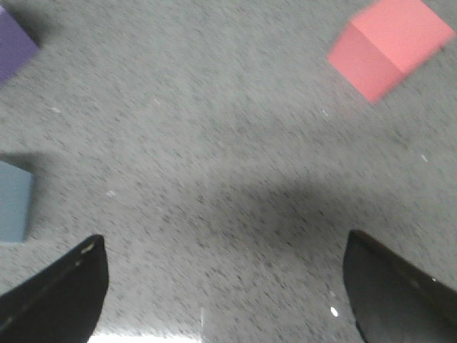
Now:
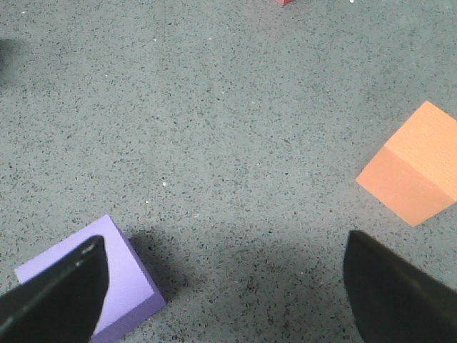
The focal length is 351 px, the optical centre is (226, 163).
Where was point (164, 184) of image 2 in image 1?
out of view
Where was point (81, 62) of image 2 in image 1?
[130, 190]
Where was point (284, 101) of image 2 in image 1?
hidden
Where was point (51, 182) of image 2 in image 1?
out of view
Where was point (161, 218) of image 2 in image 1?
out of view
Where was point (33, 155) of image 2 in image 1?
hidden
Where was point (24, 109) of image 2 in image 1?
hidden
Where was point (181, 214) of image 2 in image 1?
out of view
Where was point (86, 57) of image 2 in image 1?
[135, 183]
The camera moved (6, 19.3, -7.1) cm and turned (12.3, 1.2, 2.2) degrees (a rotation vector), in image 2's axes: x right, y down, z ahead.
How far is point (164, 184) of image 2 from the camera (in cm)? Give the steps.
Same point in image 1: out of view, so can't triangulate
Estimated depth ≈ 30.3 cm
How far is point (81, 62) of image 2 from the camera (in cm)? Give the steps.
Same point in image 1: (130, 190)
Lens distortion: small
Without the rotation = (130, 190) rotated by (-12.3, -1.2, -2.2) degrees = (120, 273)
Shift in y = 273 - 62 = 211 px
Pixels from centre = 273 - 163 = 110 px
Depth = (focal length × move down - pixels from centre × move ahead) / shift = (351 × 19.3 - 110 × (-7.1)) / 211 = (6774.3 - (-781)) / 211 = 7555.3 / 211 = 35.8 cm
